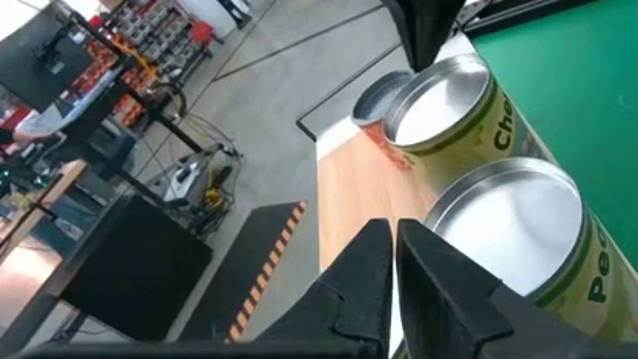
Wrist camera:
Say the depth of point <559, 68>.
59.1 cm

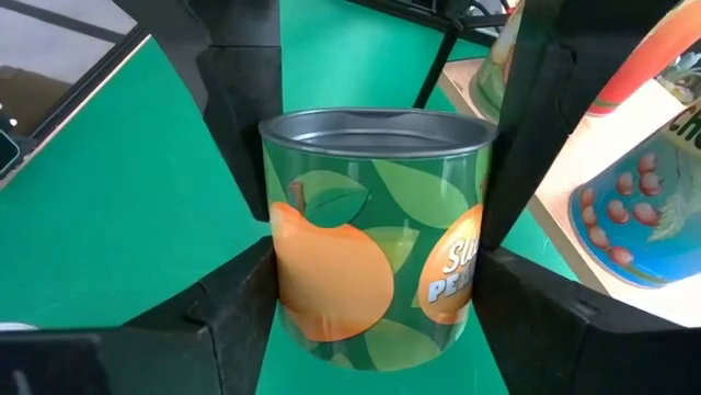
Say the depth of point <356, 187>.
7.5 cm

